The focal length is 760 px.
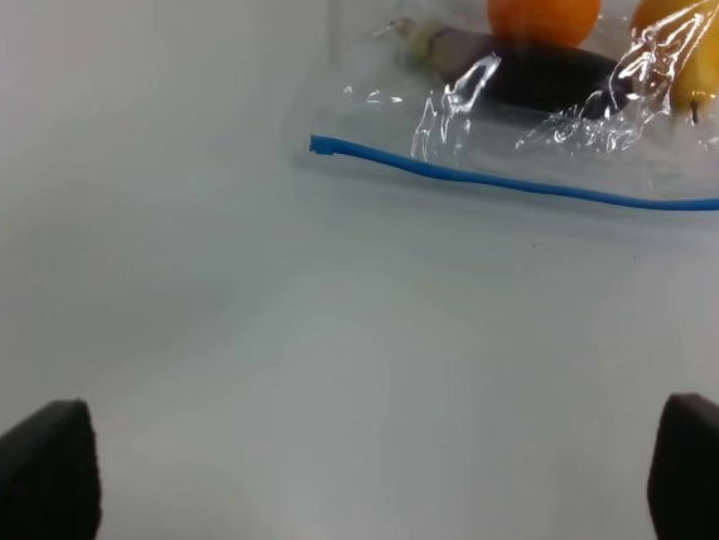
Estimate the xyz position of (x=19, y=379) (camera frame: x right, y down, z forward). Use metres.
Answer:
(-0.133, 0.043, 0.303)

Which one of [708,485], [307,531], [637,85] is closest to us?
[708,485]

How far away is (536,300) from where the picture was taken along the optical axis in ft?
1.15

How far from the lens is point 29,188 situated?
33.8 cm

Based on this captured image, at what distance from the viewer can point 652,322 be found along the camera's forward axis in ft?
1.16

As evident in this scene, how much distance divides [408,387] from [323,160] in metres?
0.12

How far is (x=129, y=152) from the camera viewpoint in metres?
0.35

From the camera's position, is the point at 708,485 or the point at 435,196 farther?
the point at 435,196

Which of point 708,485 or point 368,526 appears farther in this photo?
point 368,526

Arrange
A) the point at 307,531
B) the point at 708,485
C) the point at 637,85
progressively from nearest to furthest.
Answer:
the point at 708,485
the point at 307,531
the point at 637,85

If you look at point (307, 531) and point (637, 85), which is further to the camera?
point (637, 85)

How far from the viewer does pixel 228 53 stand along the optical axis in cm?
38.5

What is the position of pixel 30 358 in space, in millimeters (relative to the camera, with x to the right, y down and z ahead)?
(-130, 35, 307)

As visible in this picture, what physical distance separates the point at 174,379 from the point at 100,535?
63 mm

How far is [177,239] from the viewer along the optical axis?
33.8cm

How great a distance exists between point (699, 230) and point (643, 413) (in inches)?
4.18

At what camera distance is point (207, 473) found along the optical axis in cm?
29.5

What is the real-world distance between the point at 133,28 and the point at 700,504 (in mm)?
354

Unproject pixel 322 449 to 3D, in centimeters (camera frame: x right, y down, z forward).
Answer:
(-1.5, 7.1, 30.5)

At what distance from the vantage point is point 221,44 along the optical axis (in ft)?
1.27

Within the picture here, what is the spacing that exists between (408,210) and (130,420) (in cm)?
15.5

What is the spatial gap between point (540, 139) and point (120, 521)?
0.26 m

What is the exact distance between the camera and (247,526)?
0.29 meters
